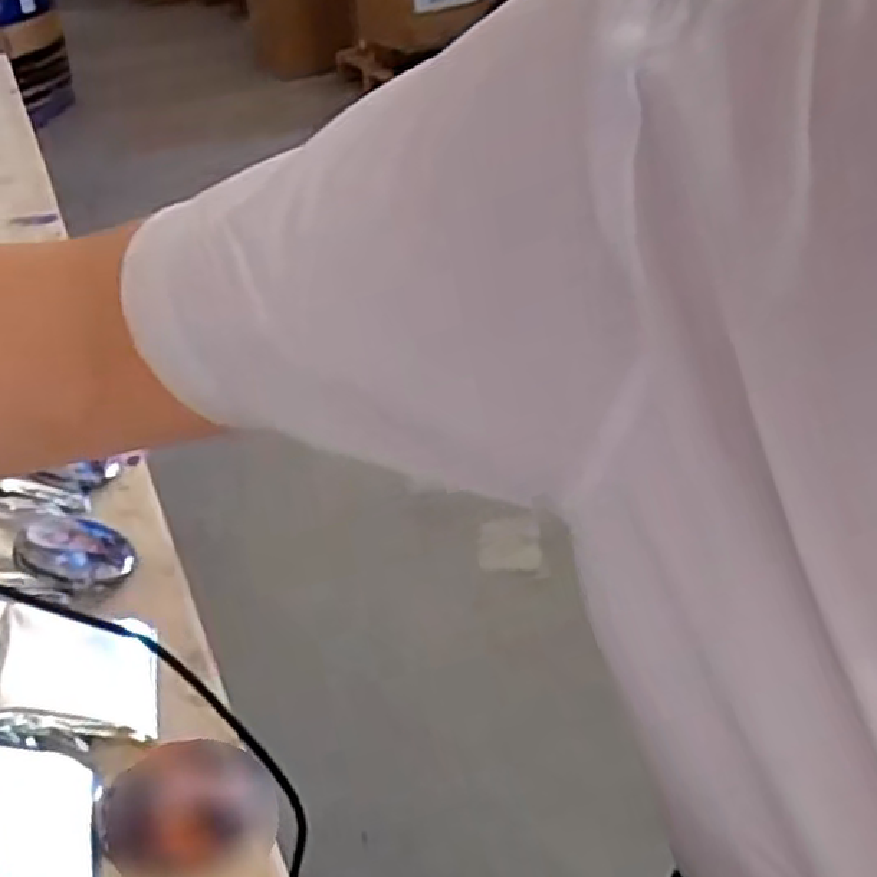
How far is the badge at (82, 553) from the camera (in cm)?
62.2
